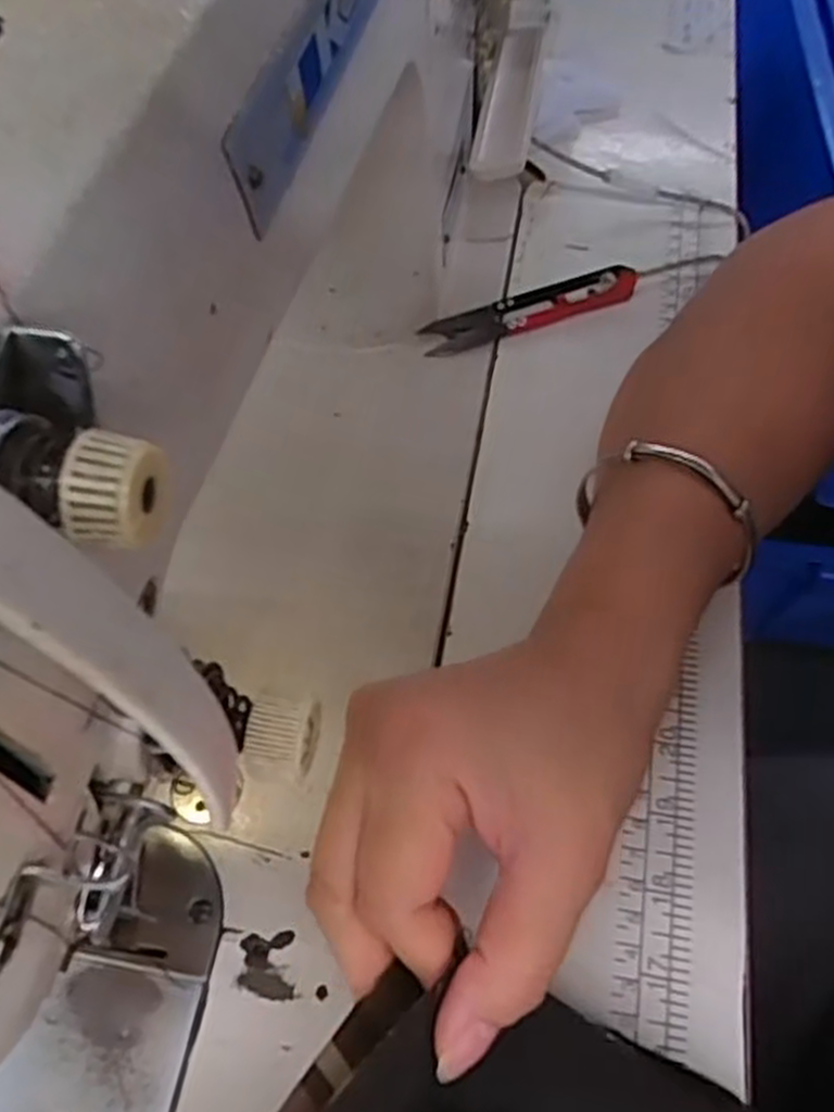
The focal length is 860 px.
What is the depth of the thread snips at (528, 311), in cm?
42.2
